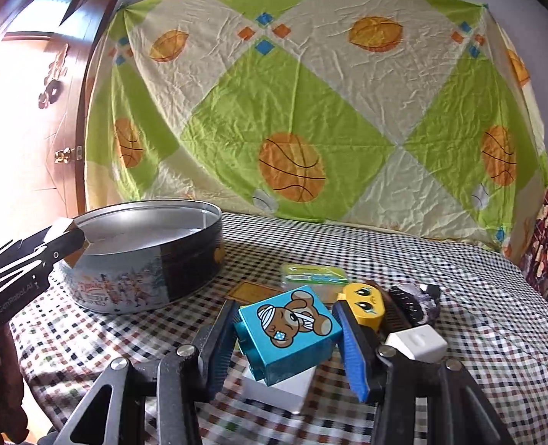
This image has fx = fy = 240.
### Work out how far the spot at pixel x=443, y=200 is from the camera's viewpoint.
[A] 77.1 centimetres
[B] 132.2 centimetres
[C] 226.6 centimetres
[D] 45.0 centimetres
[D] 45.0 centimetres

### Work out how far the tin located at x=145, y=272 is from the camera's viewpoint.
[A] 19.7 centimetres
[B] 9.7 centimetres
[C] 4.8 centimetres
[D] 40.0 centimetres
[A] 19.7 centimetres

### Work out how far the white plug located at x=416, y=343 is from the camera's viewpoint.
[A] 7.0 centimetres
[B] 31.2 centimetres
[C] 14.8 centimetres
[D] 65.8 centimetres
[C] 14.8 centimetres

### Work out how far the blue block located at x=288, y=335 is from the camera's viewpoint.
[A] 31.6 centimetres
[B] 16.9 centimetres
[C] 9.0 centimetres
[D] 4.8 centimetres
[C] 9.0 centimetres

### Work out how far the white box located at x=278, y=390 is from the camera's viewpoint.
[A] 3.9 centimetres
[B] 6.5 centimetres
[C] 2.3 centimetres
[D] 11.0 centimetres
[D] 11.0 centimetres

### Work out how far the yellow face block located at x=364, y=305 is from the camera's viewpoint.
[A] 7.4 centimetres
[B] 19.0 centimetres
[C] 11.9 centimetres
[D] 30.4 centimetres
[B] 19.0 centimetres

